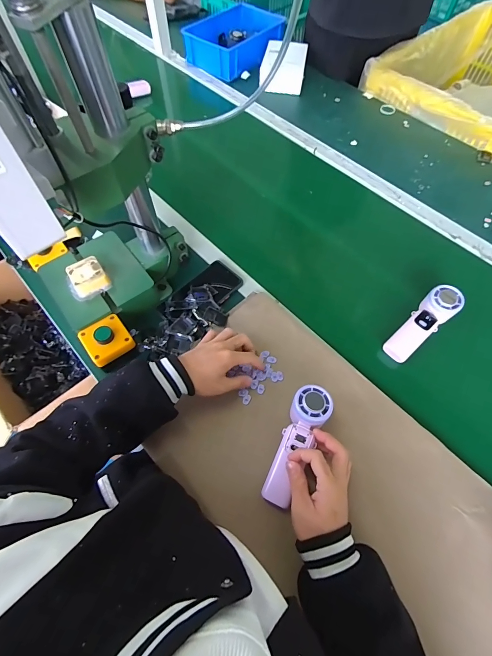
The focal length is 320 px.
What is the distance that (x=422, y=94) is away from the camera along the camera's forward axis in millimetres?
849

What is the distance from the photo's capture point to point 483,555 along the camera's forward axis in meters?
0.420

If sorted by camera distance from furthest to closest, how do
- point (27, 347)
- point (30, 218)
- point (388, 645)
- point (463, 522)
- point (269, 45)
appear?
point (269, 45)
point (27, 347)
point (463, 522)
point (388, 645)
point (30, 218)

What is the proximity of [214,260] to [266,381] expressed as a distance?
0.883 feet

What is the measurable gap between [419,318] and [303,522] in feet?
1.263

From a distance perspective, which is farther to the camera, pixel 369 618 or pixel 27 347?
pixel 27 347

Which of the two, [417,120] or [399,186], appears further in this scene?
[417,120]

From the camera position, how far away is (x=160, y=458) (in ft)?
1.537

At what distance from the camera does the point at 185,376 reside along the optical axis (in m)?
0.447

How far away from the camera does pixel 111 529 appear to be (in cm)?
25.0

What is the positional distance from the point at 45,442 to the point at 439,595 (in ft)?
1.734

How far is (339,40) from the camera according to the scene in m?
0.909

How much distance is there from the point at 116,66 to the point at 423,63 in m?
1.203

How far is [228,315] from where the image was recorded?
22.89 inches

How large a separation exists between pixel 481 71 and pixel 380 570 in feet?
5.395

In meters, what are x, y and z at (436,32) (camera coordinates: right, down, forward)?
(0.597, -0.927, 1.000)

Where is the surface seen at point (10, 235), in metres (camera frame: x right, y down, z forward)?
(-0.194, -0.076, 0.263)

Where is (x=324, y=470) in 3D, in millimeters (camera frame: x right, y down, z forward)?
(98, 176, 394)

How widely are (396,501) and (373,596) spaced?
0.142 metres

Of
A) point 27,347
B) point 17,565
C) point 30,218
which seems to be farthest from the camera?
point 27,347

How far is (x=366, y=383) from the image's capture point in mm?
510

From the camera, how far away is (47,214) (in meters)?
0.275

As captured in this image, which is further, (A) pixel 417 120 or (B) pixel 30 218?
(A) pixel 417 120
